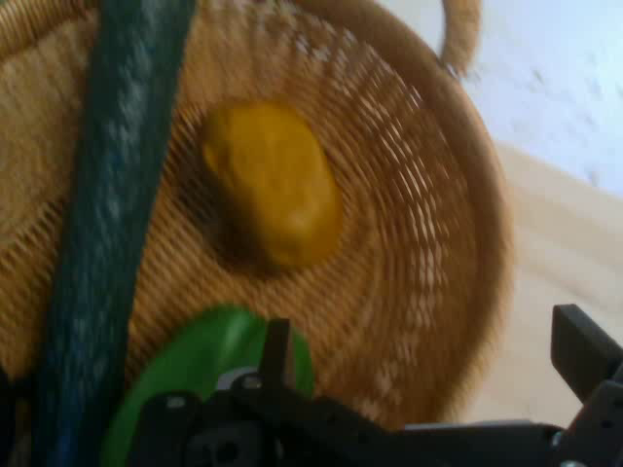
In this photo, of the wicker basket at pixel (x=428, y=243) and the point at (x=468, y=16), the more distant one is the wicker basket at pixel (x=428, y=243).
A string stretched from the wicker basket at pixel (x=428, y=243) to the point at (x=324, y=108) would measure 0.097m.
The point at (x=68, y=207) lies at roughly 0.250m from the camera.
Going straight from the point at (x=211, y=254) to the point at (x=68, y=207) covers 0.080m.
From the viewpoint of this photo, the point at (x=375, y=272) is 0.314m away.
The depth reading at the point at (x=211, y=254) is 0.308m.
